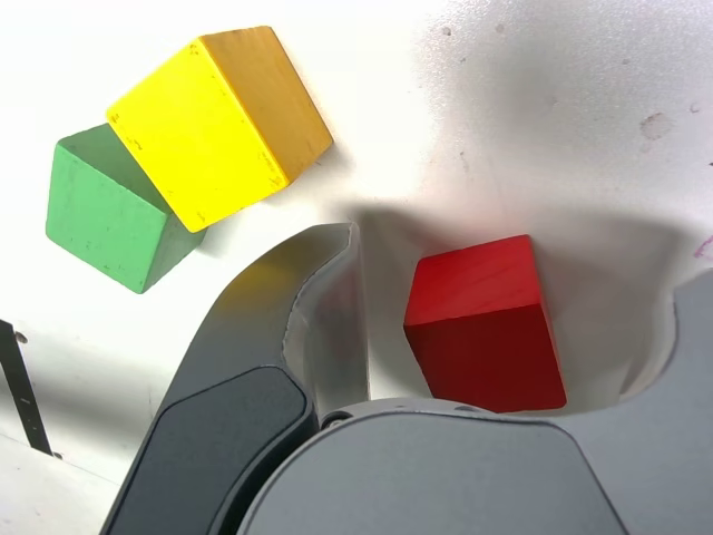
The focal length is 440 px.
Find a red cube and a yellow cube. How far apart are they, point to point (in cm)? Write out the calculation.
Red cube: pixel (486, 324), depth ~ 12.3 cm
Yellow cube: pixel (217, 117), depth ~ 11.2 cm
Gap across the image ~ 9.1 cm
Depth gap = 12.3 - 11.2 = 1.1 cm
Distance = sqrt(gap across the image**2 + depth gap**2) = sqrt(9.1**2 + 1.1**2) = 9.2 cm
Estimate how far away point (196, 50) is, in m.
0.104
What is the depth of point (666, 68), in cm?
11.4
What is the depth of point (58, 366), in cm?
27.0
